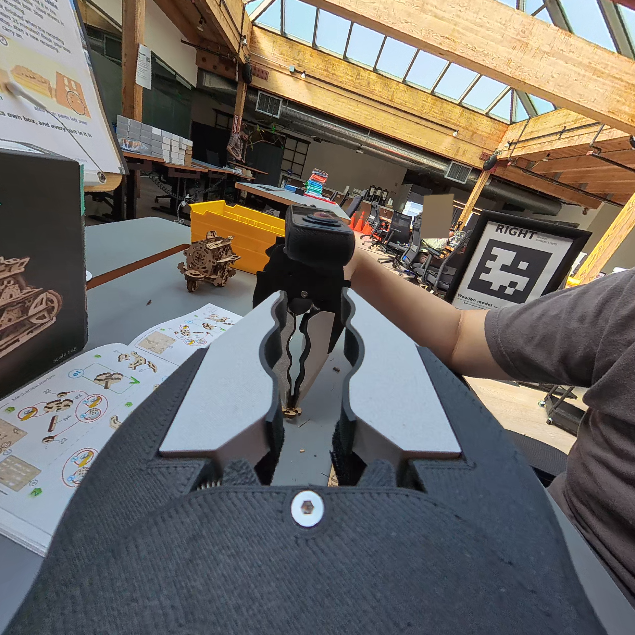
> how far is it the spot at 414,488 to the spot at 404,293
[millimetres]
Approximately 339 mm.
> Of the spot at 414,488 and the spot at 626,282, which one is farther from the camera?
The spot at 626,282.
> For the log: distance between the spot at 391,362 and the spot at 626,282 (millimetres)?
Approximately 367 mm.
